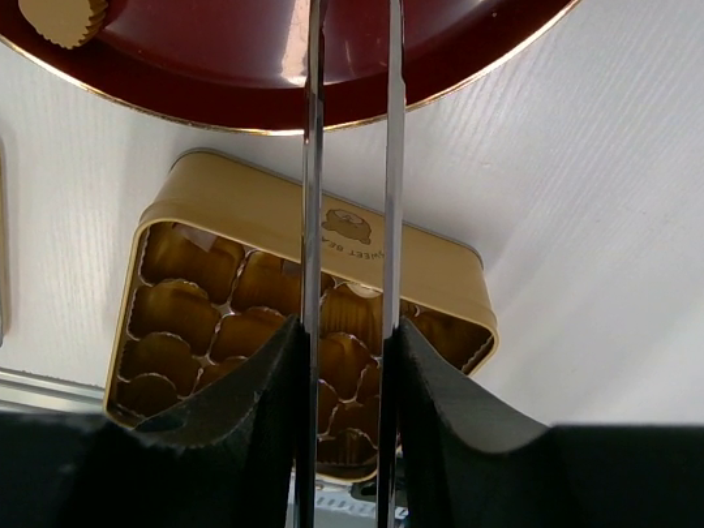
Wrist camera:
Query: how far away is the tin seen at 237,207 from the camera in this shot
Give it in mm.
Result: 229 millimetres
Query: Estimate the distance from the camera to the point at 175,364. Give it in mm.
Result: 301 millimetres
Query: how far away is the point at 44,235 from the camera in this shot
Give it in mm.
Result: 292 millimetres
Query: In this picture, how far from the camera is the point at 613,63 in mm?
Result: 218 millimetres
